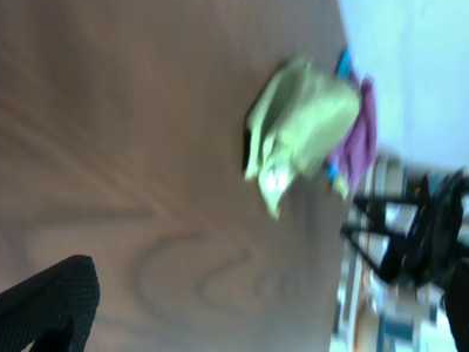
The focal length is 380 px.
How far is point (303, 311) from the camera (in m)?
0.670
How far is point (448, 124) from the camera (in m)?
1.189
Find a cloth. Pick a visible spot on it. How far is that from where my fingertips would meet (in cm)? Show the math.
Where the fingertips would meet: at (264, 276), depth ≈ 9.5 cm
Cloth: at (305, 112), depth ≈ 41.2 cm
Ahead = object depth − fingertip depth = 41.2 − 9.5 = 31.7 cm
Right of the fingertips ≈ 4.1 cm
Down from the fingertips ≈ -6.6 cm
Total distance = √(ahead² + right² + down²) = √(31.7² + 4.1² + (-6.6)²) = 32.6 cm
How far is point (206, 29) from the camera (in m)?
0.322
